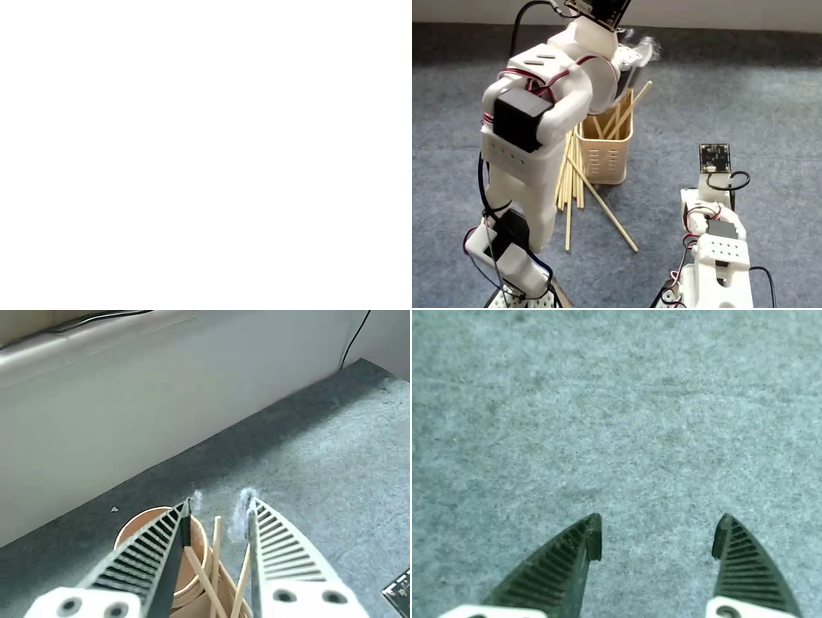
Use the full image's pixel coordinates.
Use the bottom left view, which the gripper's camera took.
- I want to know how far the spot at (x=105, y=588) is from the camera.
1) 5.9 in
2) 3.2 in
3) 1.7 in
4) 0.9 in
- 2) 3.2 in
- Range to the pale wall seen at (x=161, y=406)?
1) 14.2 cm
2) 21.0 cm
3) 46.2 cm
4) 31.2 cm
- 3) 46.2 cm
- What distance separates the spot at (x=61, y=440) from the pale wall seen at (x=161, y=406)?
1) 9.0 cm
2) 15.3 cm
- 2) 15.3 cm
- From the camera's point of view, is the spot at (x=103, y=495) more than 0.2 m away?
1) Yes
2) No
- 1) Yes
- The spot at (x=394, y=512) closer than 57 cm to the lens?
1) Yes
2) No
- 1) Yes
